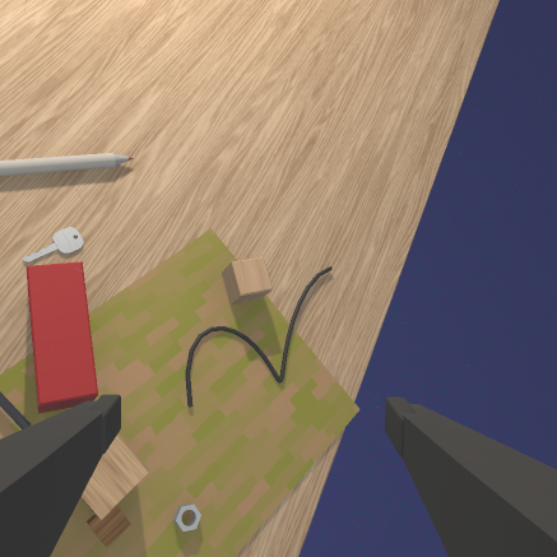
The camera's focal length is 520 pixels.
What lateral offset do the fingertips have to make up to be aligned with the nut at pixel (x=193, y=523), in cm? 5.4 cm to the left
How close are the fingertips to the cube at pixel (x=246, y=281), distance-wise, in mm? 381 mm
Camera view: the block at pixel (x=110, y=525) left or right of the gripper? Left
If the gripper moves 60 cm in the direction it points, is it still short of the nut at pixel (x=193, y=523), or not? No
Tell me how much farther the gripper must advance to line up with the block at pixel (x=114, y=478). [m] 0.240 m
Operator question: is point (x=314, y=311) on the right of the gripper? Yes
